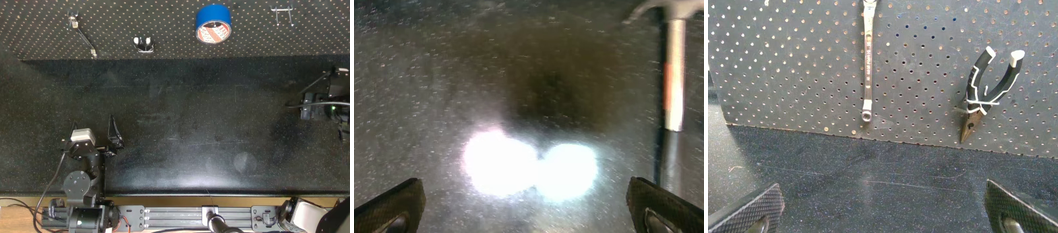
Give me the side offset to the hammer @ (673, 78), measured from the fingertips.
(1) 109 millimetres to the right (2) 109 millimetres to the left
(1)
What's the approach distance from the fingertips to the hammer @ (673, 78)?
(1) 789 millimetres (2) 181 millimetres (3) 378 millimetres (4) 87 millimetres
(4)
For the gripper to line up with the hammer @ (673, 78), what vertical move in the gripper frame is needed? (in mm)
19 millimetres up
